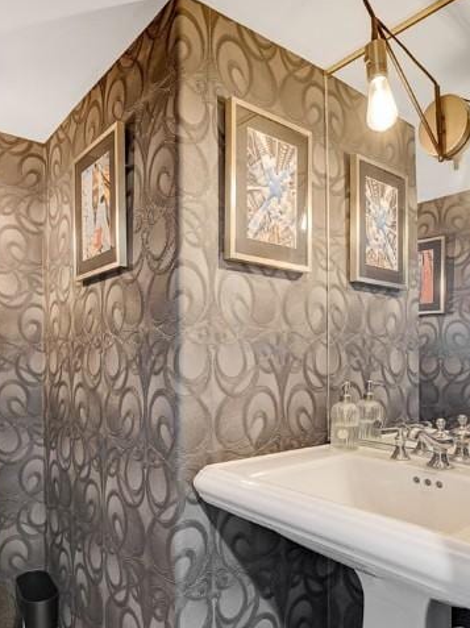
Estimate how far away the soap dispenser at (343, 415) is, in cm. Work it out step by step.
Edges: (346, 381), (343, 448)
Physical span ≈ 21.5 cm
Span in the image = sqrt((346 - 343)^2 + (448 - 381)^2) = 67 px
Focal length ≈ 450 px
Depth = focal length * physical span / span in the image = 450 * 21.5 / 67 = 144.4 cm
